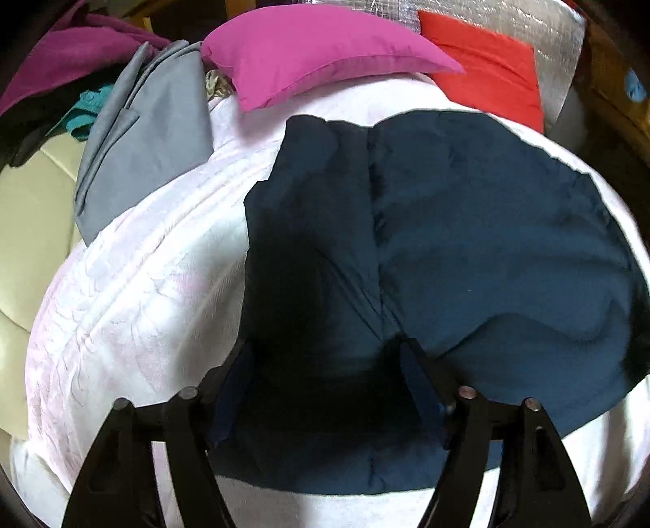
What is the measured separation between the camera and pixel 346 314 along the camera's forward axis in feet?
0.381

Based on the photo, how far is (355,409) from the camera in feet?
0.335

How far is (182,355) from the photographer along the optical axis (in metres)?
0.159

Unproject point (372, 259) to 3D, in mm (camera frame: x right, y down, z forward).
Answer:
(24, -9, 124)

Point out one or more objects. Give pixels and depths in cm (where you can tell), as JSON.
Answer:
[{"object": "white bedspread", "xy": [134, 308], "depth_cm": 18.4}, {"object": "pink pillow", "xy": [317, 53]}, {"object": "navy garment", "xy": [466, 252], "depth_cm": 11.9}, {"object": "grey cloth", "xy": [142, 142], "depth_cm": 25.8}]

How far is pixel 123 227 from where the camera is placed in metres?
0.248

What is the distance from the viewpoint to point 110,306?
0.614ft

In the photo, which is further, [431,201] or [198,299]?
[198,299]

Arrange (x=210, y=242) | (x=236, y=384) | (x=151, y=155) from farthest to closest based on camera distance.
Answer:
(x=151, y=155) → (x=210, y=242) → (x=236, y=384)

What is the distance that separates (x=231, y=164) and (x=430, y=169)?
0.222 metres

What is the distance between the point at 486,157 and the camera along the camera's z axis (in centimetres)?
16.0

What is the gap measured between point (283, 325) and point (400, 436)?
0.257 ft

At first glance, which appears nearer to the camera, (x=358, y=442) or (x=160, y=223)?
(x=358, y=442)

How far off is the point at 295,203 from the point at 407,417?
0.132 m

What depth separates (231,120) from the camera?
1.123 ft

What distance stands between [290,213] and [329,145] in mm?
78

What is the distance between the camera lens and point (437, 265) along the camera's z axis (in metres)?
0.117

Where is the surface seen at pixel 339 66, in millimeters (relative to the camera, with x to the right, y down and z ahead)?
(19, -271, 232)
